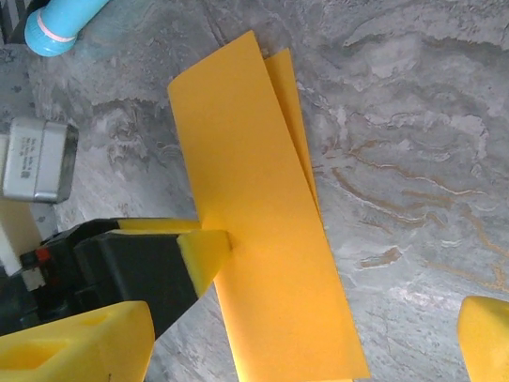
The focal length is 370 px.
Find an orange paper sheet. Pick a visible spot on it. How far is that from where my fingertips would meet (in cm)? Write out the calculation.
Where the fingertips would meet: at (305, 316), depth ≈ 9.3 cm
Orange paper sheet: at (285, 306), depth ≈ 21.6 cm
Ahead = object depth - fingertip depth = 21.6 - 9.3 = 12.3 cm
Right of the fingertips ≈ -1.1 cm
Down from the fingertips ≈ 4.1 cm
Total distance = sqrt(ahead^2 + right^2 + down^2) = sqrt(12.3^2 + (-1.1)^2 + 4.1^2) = 13.0 cm
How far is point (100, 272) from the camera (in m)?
0.175
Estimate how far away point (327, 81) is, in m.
0.182
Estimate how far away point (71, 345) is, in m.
0.068
